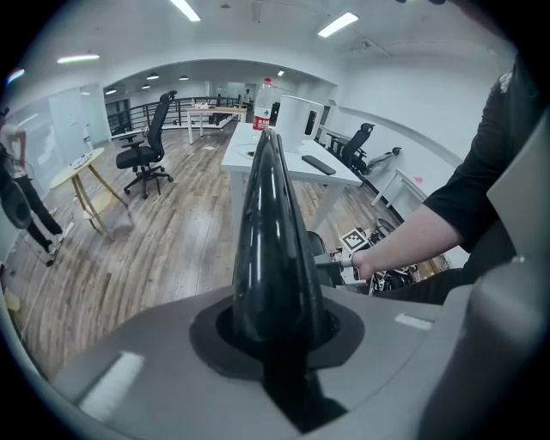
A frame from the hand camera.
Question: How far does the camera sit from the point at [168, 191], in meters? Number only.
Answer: 1.272

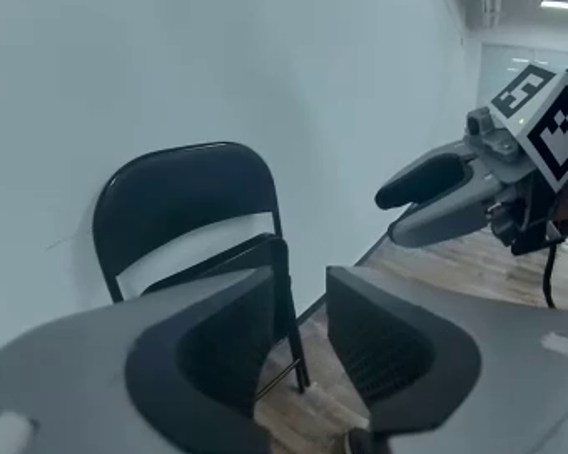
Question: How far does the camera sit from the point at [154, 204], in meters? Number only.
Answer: 0.491

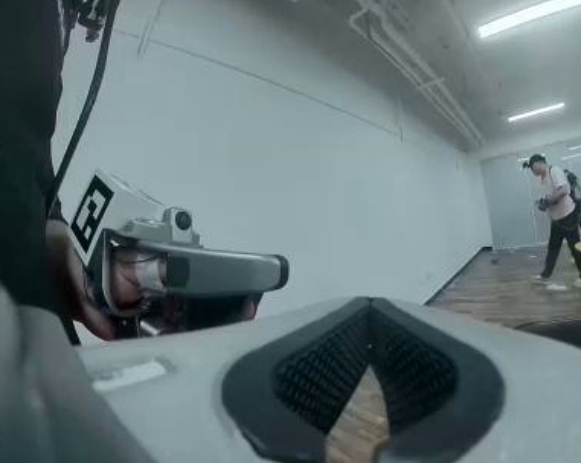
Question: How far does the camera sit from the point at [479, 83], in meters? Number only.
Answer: 2.622

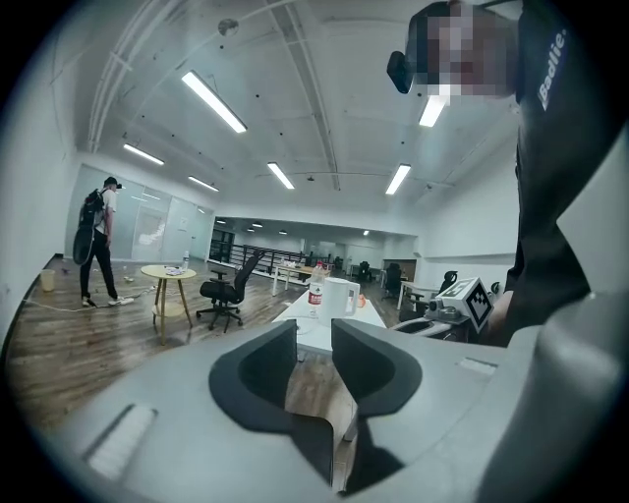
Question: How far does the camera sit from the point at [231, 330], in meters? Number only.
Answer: 1.570

